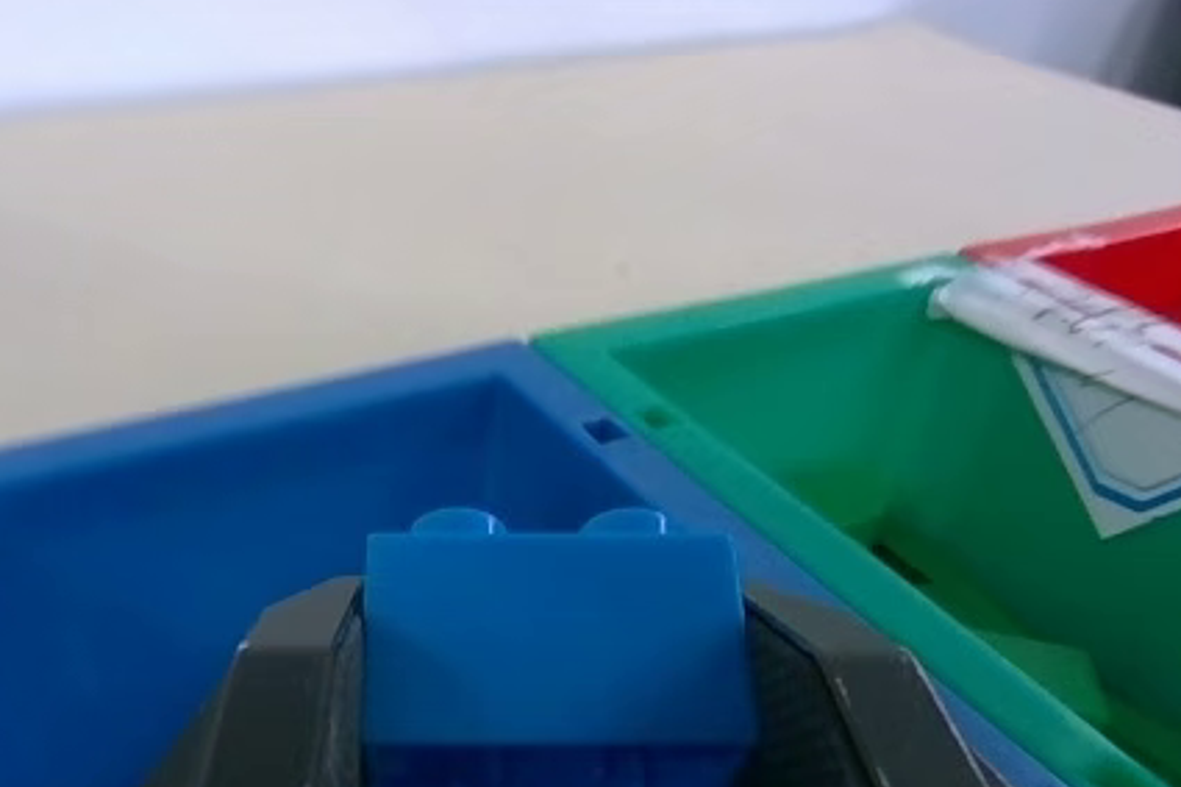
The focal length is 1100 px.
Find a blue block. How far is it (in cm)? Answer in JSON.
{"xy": [551, 638], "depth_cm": 9.0}
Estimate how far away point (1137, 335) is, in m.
0.226
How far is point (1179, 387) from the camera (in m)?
0.212
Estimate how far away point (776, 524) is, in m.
0.157
